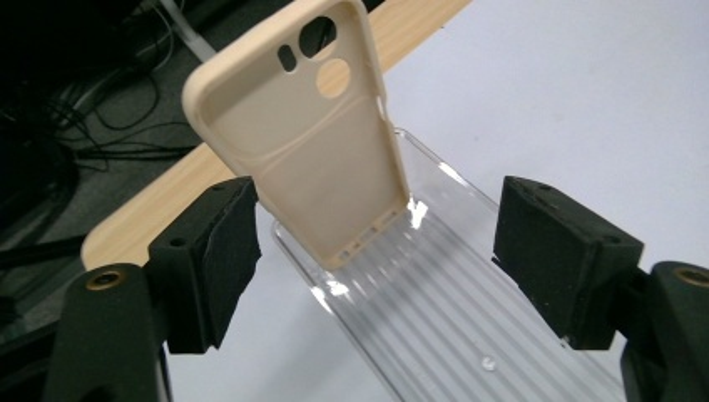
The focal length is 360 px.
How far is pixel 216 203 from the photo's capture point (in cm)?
8.5

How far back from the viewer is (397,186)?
24.9 centimetres

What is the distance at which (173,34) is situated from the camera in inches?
59.47

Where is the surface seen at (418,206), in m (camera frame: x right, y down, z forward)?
(0.050, 0.005, 0.271)

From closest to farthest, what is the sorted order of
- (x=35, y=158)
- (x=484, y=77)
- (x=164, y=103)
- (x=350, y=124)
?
(x=350, y=124) → (x=484, y=77) → (x=35, y=158) → (x=164, y=103)

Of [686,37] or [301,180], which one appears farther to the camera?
[686,37]

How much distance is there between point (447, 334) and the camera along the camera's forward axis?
22.7cm

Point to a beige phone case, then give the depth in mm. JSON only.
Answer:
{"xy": [320, 159], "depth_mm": 191}

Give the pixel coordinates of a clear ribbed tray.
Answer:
(452,293)

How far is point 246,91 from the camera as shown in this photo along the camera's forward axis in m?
0.144

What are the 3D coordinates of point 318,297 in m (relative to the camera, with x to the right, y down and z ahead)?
(-0.024, 0.068, 0.254)

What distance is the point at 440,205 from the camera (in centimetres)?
26.8

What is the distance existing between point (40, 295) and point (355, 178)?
131.2 cm

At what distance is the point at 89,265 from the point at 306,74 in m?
0.306

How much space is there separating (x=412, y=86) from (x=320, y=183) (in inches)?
6.74

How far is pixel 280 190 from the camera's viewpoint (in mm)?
187

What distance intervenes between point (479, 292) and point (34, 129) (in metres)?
1.603

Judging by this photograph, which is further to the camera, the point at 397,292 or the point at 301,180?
the point at 397,292

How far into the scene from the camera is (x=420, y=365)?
0.222 metres
